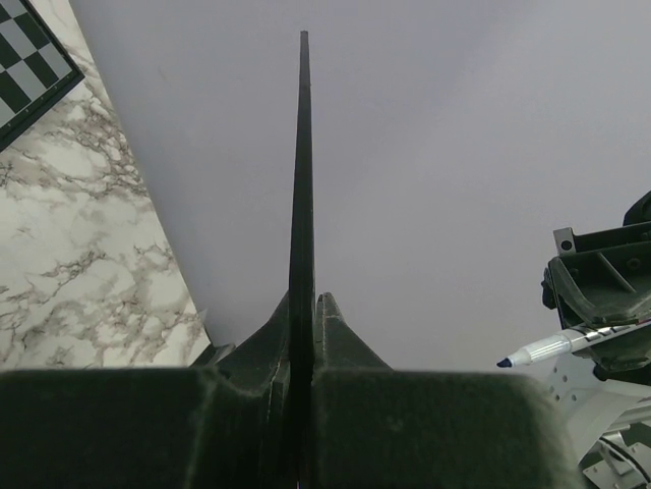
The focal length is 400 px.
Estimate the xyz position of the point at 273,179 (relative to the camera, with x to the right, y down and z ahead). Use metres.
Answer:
(-0.092, -0.116, 0.667)

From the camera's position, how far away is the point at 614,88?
22.67 inches

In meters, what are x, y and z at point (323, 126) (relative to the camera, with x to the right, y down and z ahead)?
(-0.007, -0.197, 0.640)

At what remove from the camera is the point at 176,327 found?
615 mm

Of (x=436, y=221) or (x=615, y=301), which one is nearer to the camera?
(x=615, y=301)

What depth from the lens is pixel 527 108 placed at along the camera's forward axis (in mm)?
595

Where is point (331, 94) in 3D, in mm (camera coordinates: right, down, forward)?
(5, -245, 629)

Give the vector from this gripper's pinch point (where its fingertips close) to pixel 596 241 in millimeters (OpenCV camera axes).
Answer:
(171, -23, 93)

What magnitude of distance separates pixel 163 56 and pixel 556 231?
0.646 metres

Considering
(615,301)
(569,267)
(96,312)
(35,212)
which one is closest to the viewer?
(615,301)

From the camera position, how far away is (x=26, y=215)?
0.415 m

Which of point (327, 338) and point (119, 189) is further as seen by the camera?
point (119, 189)

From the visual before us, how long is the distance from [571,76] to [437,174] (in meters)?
0.233

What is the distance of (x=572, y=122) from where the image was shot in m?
0.592

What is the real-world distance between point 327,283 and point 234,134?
0.294 m

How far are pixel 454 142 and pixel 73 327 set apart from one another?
0.569 metres

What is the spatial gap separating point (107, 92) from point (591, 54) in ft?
2.427

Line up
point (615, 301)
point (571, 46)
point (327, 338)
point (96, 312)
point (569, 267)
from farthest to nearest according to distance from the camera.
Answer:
point (571, 46) > point (96, 312) > point (569, 267) > point (615, 301) > point (327, 338)

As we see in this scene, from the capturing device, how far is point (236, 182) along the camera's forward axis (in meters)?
0.673

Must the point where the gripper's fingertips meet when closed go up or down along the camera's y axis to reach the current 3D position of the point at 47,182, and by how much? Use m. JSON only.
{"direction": "up", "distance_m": 0.095}

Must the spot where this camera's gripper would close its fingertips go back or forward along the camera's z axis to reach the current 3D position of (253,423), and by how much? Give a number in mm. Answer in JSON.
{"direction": "back", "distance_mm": 101}

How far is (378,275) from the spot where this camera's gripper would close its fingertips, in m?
0.541

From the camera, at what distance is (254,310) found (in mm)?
718

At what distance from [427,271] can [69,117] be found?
22.48 inches

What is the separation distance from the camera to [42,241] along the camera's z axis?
1.390 feet

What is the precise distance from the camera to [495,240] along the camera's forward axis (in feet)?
2.119

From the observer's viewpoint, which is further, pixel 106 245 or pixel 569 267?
pixel 106 245
